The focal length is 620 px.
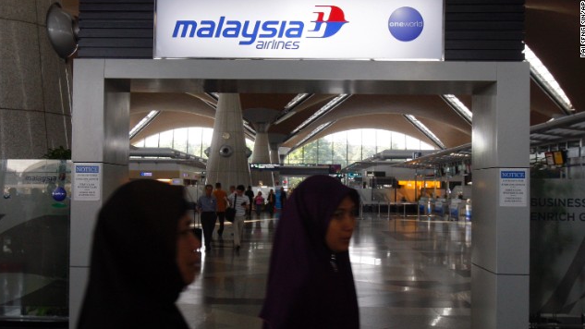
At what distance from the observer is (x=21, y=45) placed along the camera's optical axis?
29.3ft

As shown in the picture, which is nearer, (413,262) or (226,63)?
(226,63)

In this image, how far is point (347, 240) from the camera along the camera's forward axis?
9.37 ft

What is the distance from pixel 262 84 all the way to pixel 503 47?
2.51 metres

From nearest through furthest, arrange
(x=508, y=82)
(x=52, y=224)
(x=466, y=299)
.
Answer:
(x=508, y=82) < (x=52, y=224) < (x=466, y=299)

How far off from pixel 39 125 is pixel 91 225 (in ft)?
10.6

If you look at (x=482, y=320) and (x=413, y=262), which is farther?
(x=413, y=262)

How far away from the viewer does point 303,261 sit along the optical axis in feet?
9.21

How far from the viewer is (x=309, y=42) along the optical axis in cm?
634

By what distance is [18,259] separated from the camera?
24.8 ft

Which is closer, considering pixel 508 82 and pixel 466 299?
pixel 508 82

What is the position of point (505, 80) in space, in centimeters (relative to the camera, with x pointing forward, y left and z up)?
(622, -214, 84)

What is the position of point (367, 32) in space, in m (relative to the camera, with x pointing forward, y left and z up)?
(6.31, -0.76, 1.34)

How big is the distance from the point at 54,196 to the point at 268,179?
1612 inches

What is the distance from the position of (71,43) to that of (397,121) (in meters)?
70.8

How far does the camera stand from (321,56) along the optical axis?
6344mm

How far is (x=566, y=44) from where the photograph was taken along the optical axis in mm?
27210

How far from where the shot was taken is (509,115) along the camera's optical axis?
6.21 m

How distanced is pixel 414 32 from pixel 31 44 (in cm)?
575

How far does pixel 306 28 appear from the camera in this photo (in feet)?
20.7

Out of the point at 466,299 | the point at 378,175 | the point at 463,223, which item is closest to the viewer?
the point at 466,299

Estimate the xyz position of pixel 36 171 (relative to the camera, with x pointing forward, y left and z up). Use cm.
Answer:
(770, 318, -9)

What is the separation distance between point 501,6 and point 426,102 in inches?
1970
